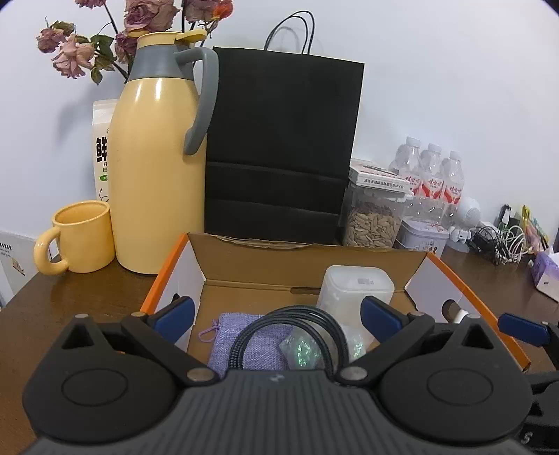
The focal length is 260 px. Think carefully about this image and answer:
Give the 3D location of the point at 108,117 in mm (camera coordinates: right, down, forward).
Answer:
(-263, -180, 313)

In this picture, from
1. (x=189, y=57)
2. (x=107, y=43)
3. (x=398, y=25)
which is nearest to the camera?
(x=189, y=57)

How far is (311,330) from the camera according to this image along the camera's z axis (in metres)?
0.179

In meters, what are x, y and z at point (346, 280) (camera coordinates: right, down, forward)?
(0.059, 0.041, 0.220)

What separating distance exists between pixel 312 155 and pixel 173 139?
0.224 meters

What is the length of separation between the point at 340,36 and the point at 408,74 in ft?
0.555

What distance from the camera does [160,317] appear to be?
0.101 meters

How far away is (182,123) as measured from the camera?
0.263 meters

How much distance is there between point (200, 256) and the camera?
301 mm

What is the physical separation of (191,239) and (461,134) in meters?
0.632

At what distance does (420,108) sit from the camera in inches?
18.48

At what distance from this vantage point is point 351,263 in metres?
0.320

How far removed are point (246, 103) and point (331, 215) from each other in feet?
0.767

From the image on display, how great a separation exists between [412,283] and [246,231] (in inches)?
11.18

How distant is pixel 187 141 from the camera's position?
262 mm

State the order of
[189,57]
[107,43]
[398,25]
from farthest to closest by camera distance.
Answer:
[398,25] > [107,43] > [189,57]

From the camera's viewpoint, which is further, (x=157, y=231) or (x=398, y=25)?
(x=398, y=25)

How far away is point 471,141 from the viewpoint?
49.3cm

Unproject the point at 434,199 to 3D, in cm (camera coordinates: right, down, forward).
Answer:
(34.4, -7.5, 49.9)

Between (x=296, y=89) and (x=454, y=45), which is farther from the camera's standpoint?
(x=454, y=45)

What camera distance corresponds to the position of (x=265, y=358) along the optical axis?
20.6cm

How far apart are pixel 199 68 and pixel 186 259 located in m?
0.375
